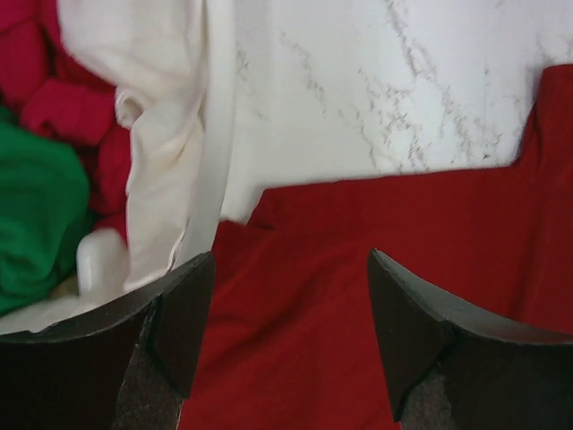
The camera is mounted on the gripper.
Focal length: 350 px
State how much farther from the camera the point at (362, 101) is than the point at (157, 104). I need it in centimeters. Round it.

11 centimeters

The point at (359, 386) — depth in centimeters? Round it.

34 centimeters

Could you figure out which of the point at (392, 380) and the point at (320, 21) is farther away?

the point at (320, 21)

